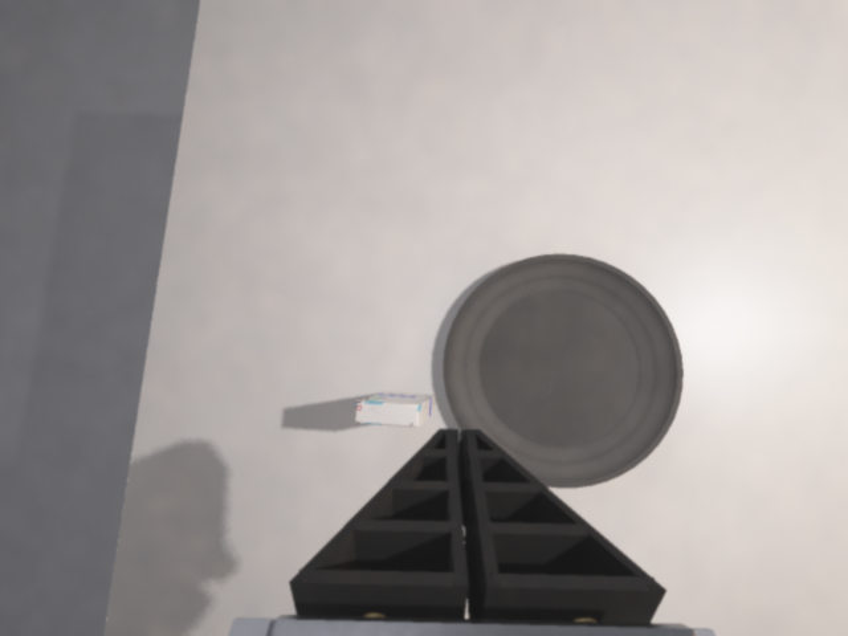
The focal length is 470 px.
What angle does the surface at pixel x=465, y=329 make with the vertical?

64°

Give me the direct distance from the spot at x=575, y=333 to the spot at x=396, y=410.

12.3 cm

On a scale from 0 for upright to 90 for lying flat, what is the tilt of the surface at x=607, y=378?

90°

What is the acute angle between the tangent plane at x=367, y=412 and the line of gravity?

90°

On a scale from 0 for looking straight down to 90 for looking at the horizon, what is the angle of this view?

9°

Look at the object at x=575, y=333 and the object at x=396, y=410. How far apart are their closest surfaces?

0.8 cm

